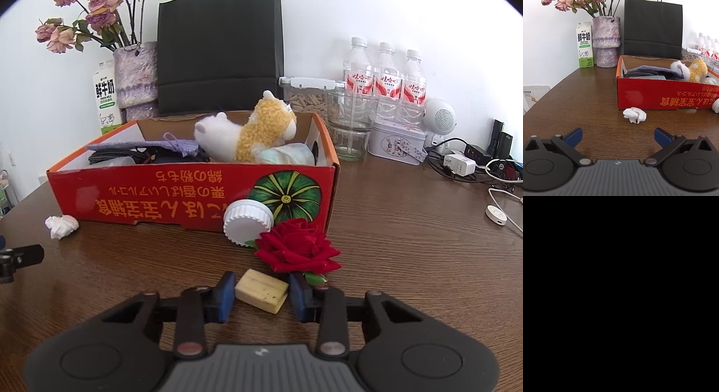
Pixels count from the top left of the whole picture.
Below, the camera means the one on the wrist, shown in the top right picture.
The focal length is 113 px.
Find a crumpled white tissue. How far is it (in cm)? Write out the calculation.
Position in the image: (634, 115)
Opposite edges: (622, 113), (646, 117)
Apparent span = √((646 − 622)² + (117 − 113)²) = 24 px
Actual span ≈ 4.2 cm
Depth = focal length × actual span ÷ apparent span = 113 × 4.2 ÷ 24 = 19.8 cm
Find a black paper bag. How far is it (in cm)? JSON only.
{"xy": [652, 28], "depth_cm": 38.1}
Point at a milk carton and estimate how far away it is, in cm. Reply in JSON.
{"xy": [584, 46], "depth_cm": 47.2}
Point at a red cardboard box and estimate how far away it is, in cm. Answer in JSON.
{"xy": [664, 98], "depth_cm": 20.9}
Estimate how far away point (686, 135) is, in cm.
16.5
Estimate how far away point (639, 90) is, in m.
0.203
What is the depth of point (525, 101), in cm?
88.5
